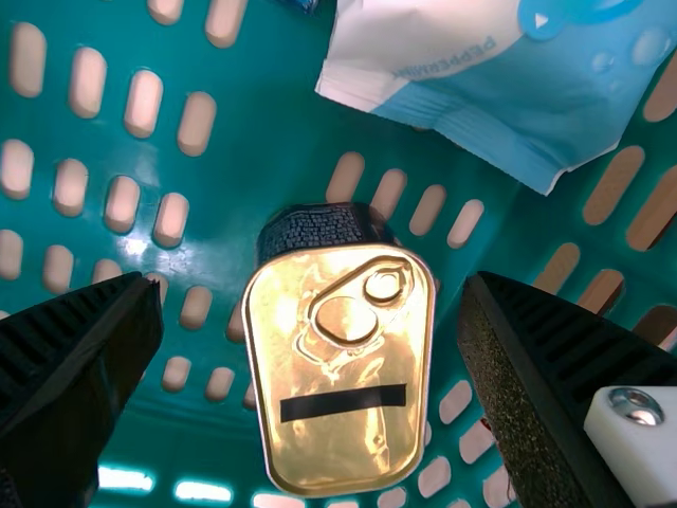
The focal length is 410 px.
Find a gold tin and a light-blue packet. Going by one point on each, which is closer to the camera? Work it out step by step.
Gold tin: at (339, 365), depth: about 13.0 cm
Light-blue packet: at (497, 64), depth: about 10.1 cm
Compare the depths: 10.1 < 13.0
Answer: light-blue packet
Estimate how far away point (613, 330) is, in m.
0.086
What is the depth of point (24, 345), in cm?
8.2
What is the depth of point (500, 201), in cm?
16.5
